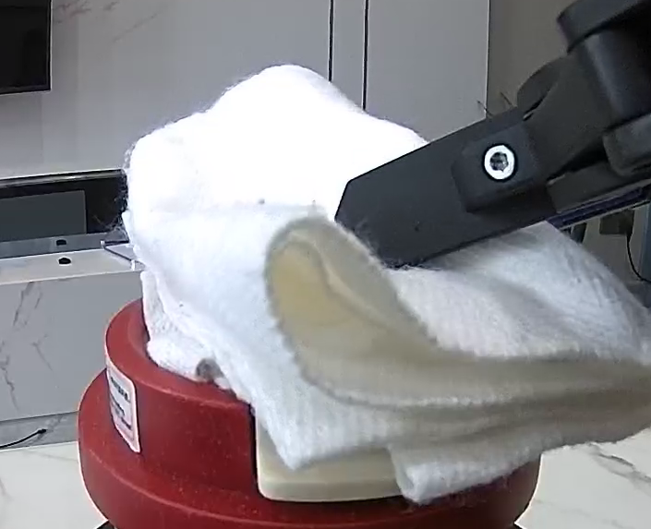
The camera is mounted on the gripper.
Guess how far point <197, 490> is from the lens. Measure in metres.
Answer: 0.089 metres
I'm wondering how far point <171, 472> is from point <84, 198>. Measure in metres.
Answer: 1.505 metres
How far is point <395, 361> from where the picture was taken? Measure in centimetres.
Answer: 8.5 centimetres
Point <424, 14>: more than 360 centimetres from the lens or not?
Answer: no
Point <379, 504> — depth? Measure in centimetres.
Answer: 8.9 centimetres
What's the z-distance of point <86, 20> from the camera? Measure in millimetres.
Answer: 1386 millimetres
